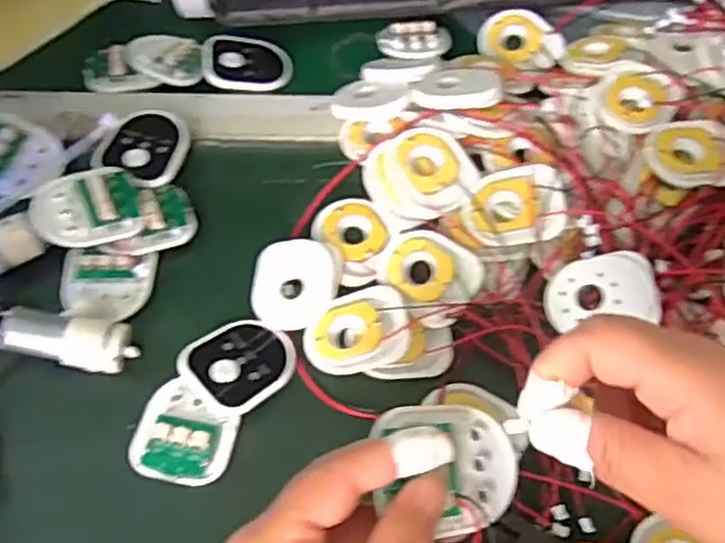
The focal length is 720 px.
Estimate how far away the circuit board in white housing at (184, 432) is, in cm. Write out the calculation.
Opposite edges: (181, 378), (139, 475)
Physical size ≈ 5.7 cm
Size in the image = √((181 - 139)² + (475 - 378)²) = 106 px
Depth = focal length × physical size / size in the image = 720 × 5.7 / 106 = 38.7 cm
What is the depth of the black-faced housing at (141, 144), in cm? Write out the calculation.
Opposite edges: (107, 137), (183, 166)
Physical size ≈ 5.2 cm
Size in the image = √((183 - 107)² + (166 - 137)²) = 81 px
Depth = focal length × physical size / size in the image = 720 × 5.2 / 81 = 46.2 cm
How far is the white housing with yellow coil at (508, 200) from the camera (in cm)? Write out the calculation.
Opposite edges: (461, 210), (568, 210)
Physical size ≈ 6.3 cm
Size in the image = 568 - 461 = 107 px
Depth = focal length × physical size / size in the image = 720 × 6.3 / 107 = 42.4 cm
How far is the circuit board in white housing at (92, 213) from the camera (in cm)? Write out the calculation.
Opposite edges: (28, 210), (140, 209)
Physical size ≈ 6.6 cm
Size in the image = √((140 - 28)² + (210 - 209)²) = 112 px
Depth = focal length × physical size / size in the image = 720 × 6.6 / 112 = 42.4 cm
